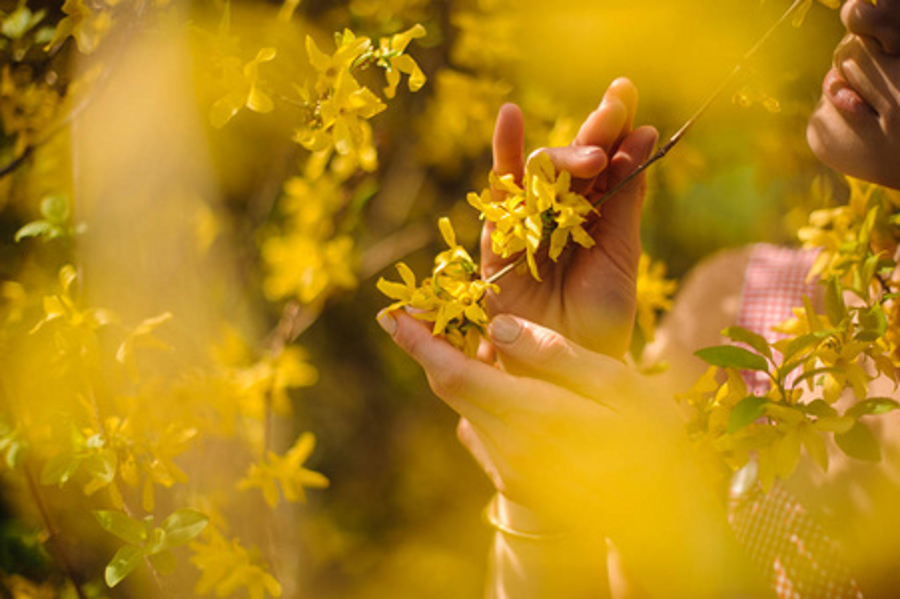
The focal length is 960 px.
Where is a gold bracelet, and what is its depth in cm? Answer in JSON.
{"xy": [515, 532], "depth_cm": 58.0}
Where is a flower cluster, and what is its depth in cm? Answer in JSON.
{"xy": [350, 96], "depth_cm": 43.3}
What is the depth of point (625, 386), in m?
0.44
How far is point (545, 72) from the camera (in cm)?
81.2
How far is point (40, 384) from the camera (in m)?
0.50
